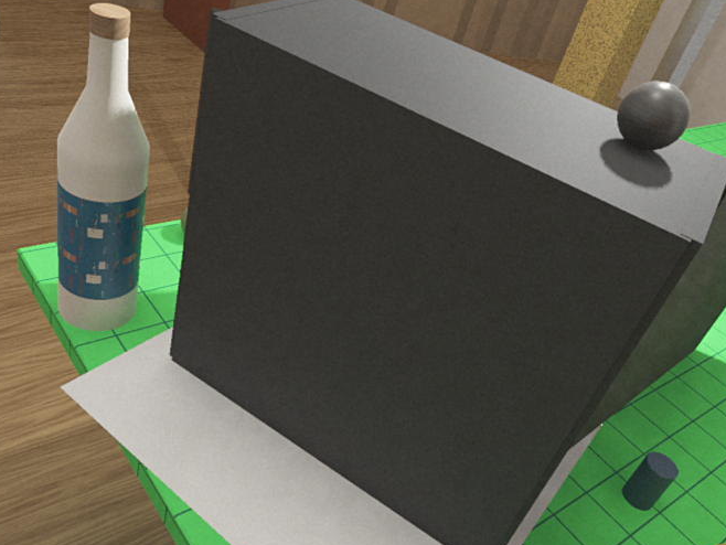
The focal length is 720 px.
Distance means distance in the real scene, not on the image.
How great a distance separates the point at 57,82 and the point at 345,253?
2361 mm

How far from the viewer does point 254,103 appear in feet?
1.676

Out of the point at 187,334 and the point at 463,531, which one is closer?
the point at 463,531

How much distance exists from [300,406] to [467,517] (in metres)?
0.165

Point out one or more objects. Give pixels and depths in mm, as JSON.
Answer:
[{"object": "ball", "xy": [653, 115], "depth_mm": 466}, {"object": "cylinder", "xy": [650, 481], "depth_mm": 668}, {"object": "bottle", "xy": [102, 185], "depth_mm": 598}]

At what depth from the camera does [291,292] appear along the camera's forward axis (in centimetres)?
56.9

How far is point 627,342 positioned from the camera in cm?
44.6

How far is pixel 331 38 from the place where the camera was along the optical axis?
20.60 inches

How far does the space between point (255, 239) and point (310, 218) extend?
0.200ft

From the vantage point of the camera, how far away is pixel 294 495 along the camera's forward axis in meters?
0.600

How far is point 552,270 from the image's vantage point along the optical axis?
1.469 feet

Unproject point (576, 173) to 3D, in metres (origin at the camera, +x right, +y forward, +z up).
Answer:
(0.128, 0.435, 0.059)

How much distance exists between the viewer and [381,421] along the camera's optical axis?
0.577 m

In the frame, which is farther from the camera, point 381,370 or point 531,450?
point 381,370

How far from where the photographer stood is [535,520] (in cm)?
64.6

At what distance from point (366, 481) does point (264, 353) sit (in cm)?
14.1

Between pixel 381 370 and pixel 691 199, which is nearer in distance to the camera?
pixel 691 199

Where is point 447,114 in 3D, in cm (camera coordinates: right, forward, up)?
(5.4, 46.1, 10.1)
